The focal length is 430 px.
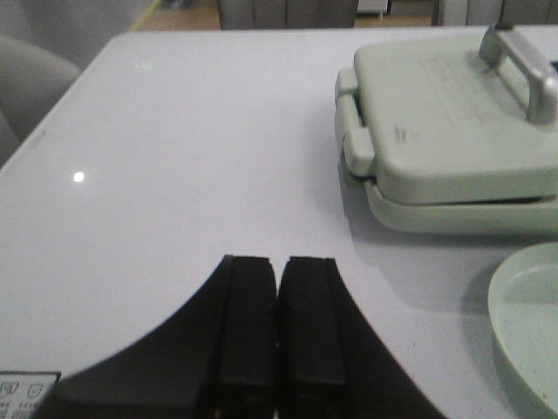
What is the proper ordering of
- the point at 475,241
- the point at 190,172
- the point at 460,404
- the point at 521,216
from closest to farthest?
the point at 460,404 < the point at 521,216 < the point at 475,241 < the point at 190,172

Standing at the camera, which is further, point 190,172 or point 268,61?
point 268,61

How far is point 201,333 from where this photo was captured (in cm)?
7.9

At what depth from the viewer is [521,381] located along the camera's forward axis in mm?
288

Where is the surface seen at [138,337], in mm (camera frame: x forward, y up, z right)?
(339, -116, -111)

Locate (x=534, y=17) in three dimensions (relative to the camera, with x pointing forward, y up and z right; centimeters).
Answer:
(124.1, 49.6, 73.6)

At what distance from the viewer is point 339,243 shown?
0.414m

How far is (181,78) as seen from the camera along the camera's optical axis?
72.1 cm

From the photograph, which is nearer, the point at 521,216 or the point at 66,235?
the point at 521,216

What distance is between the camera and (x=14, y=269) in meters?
0.397

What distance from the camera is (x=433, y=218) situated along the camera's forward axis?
368 millimetres

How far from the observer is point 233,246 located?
41.4 cm

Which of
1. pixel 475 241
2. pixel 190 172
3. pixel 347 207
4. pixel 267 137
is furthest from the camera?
pixel 267 137

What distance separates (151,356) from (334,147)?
49.1cm

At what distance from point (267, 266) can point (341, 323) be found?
28mm

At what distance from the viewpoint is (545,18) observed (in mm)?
1232

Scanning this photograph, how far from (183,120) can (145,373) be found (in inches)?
22.51

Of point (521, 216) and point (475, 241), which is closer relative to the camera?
point (521, 216)

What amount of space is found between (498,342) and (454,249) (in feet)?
0.370

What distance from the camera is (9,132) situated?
0.698 metres

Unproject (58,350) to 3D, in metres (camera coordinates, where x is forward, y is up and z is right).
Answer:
(0.332, -0.123, -0.170)

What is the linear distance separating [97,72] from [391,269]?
615mm

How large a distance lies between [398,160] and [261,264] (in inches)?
10.73
